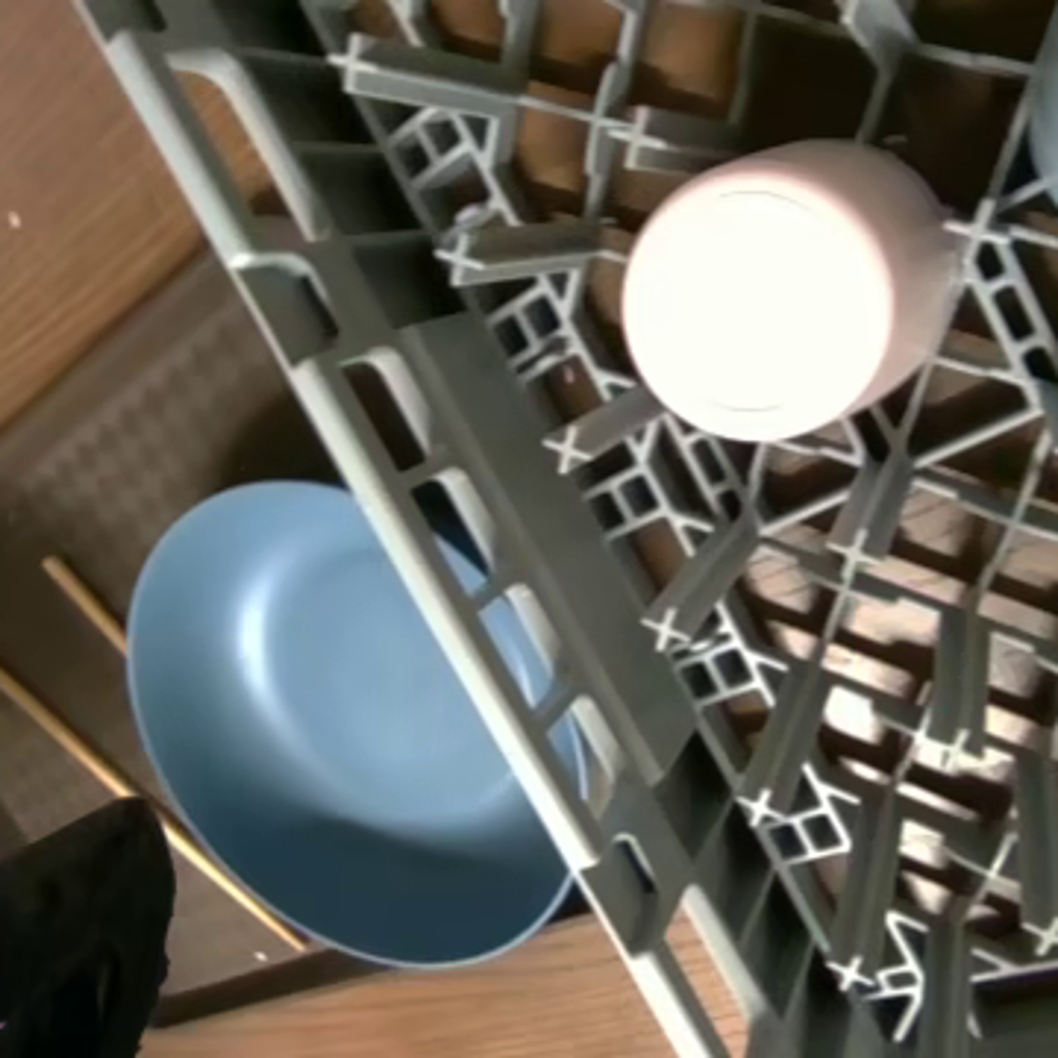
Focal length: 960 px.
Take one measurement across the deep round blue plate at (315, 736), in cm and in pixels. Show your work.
Physical size ≈ 20.0 cm
Edge pixels: (187, 515), (443, 961)
Size in the image = sqrt((443 - 187)^2 + (961 - 515)^2) = 514 px
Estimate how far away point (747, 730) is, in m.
0.343
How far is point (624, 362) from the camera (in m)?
0.317
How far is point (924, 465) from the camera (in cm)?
28.5
